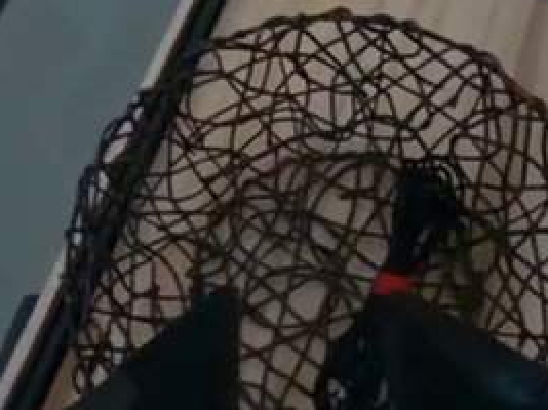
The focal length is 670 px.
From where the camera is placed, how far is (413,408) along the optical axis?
9.2 centimetres

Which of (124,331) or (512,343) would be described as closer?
(512,343)

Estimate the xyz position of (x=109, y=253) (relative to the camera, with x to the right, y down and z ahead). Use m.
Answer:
(-0.128, 0.038, 0.514)

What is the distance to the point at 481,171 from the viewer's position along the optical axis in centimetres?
47.0

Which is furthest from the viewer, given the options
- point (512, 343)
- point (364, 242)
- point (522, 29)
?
point (522, 29)

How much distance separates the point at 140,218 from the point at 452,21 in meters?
0.297

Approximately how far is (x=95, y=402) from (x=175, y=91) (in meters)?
0.500

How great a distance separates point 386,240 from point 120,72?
4.273 ft

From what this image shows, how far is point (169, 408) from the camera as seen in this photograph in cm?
6.6

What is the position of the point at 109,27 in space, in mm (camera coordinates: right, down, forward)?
(-422, -455, 1700)

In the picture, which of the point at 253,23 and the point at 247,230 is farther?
the point at 253,23

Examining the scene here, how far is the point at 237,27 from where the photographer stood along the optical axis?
57.4 centimetres

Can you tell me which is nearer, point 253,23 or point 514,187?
point 514,187

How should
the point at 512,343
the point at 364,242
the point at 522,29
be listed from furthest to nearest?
1. the point at 522,29
2. the point at 364,242
3. the point at 512,343

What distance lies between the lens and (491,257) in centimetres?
45.6

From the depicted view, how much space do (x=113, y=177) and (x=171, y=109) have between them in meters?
0.074

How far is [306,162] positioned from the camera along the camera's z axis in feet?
1.669

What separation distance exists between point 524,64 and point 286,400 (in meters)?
0.313

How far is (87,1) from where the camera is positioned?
174.2cm

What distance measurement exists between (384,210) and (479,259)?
75 millimetres

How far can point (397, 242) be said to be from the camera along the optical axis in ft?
1.502

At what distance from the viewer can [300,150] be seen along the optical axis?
51.8 cm

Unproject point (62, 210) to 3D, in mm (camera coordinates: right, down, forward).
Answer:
(-492, 12, 1536)
